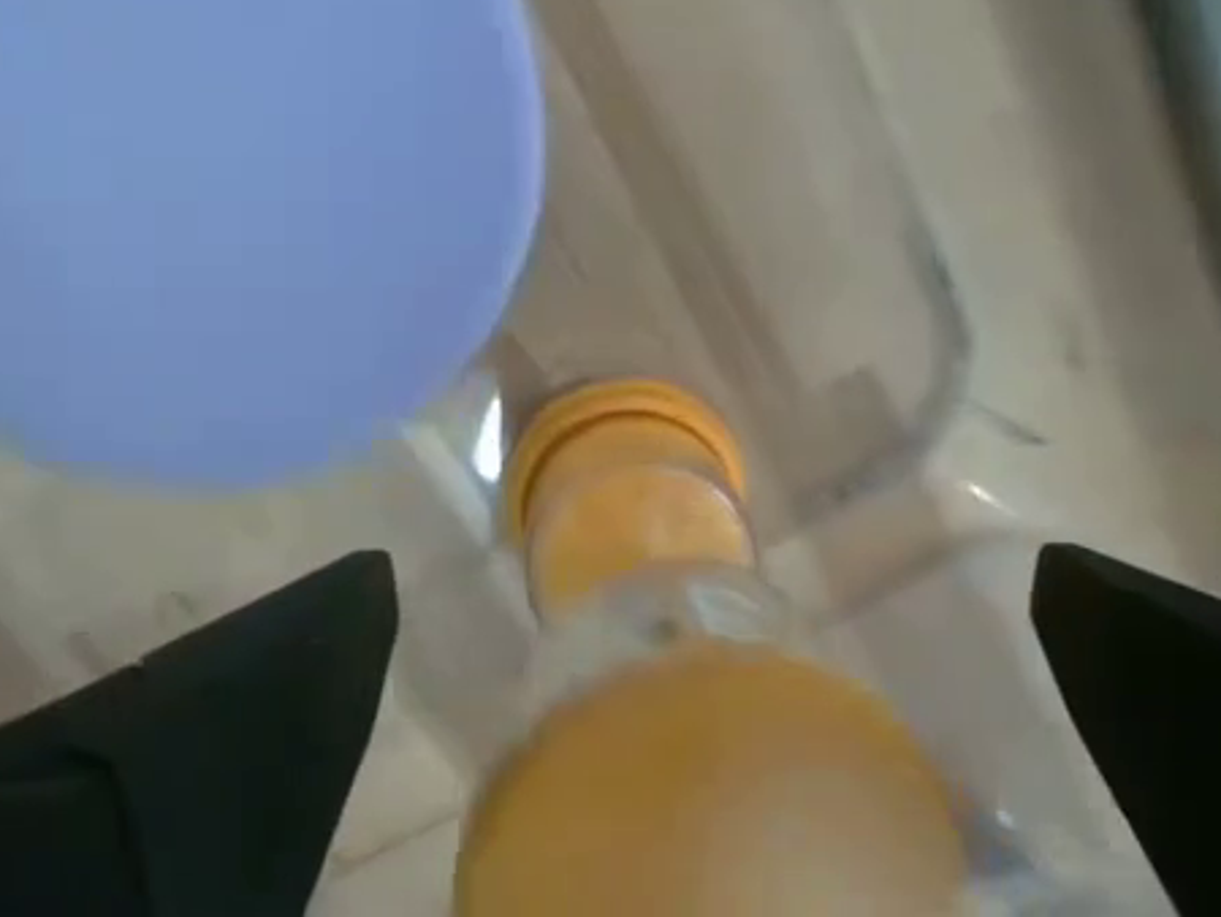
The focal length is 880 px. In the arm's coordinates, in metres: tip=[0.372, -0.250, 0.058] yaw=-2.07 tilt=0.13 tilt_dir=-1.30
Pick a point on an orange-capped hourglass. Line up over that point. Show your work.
Orange-capped hourglass: at (647, 622)
Going straight down, the gripper lands at: (734, 577)
Gap right in the picture ≈ -0.013 m
Gap up in the picture ≈ 0.009 m (measured in the arm's xy plane; from this camera angle, the point appears below the landing spot)
Picture right, in the arm's axes = (cos(yaw), sin(yaw)) = (cos(-2.07), sin(-2.07)) = (-0.479, -0.878)
Picture up, in the arm's axes = (-sin(yaw), cos(yaw)) = (0.878, -0.479)
Move = gap right × picture right + gap up × picture up = -0.013 × (-0.479, -0.878) + 0.009 × (0.878, -0.479) = (0.014, 0.007) m
Target = tip + move = (0.372, -0.250) + (0.014, 0.007) = (0.386, -0.243) m
Distance to move = √(0.014² + 0.007²) = 0.016 m
Lined up before moving (within 0.02 m)? 0.016 < 0.02, so yes
